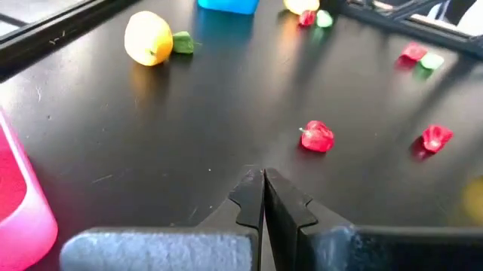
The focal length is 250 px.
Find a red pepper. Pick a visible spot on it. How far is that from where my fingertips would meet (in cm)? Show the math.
Where the fingertips would meet: at (265, 180), depth ≈ 11.0 cm
Red pepper: at (318, 135), depth ≈ 25.2 cm
Ahead = object depth - fingertip depth = 25.2 - 11.0 = 14.2 cm
Right of the fingertips ≈ 6.7 cm
Down from the fingertips ≈ -2.2 cm
Straight-line distance = √(ahead² + right² + down²) = √(14.2² + 6.7² + (-2.2)²) = 15.9 cm
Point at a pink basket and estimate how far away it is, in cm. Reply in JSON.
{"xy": [27, 220], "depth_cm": 13.7}
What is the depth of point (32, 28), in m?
0.287
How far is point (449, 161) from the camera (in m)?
0.292
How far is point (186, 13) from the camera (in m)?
0.410
